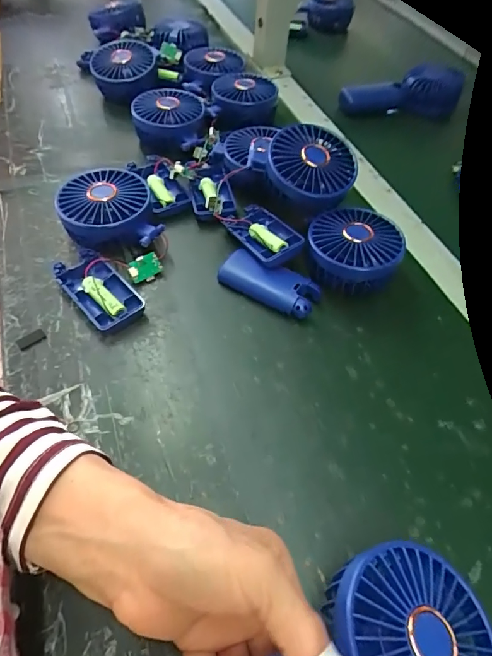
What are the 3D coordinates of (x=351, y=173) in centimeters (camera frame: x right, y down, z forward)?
(10.3, -15.1, 39.9)

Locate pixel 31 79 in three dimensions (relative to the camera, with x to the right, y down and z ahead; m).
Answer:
(-0.302, -0.350, 0.574)

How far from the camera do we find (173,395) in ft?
1.054

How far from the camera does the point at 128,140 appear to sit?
515 mm

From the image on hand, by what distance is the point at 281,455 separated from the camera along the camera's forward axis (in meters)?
0.296

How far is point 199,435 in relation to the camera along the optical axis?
0.303 m

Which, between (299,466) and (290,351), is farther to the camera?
(290,351)

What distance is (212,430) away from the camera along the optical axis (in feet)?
1.004

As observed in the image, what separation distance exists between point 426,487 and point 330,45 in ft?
2.663

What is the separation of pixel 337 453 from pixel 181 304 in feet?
0.612

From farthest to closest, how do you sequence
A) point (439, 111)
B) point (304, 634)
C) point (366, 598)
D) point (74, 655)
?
1. point (439, 111)
2. point (74, 655)
3. point (366, 598)
4. point (304, 634)

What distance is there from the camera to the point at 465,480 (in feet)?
0.973

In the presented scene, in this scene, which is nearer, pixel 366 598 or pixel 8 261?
pixel 366 598

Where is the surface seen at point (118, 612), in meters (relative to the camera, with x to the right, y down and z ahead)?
(-0.058, 0.130, 0.186)

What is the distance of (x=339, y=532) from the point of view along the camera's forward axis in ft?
0.893

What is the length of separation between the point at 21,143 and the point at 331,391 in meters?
0.470

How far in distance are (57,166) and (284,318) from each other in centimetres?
32.4

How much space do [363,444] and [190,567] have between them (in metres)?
0.174

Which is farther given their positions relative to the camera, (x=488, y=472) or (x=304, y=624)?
(x=488, y=472)

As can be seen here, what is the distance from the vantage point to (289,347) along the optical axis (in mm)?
360

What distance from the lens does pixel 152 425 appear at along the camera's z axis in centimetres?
30.7

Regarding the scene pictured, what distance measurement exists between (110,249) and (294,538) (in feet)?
1.004

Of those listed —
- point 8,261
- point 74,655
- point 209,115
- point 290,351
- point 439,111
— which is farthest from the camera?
point 439,111
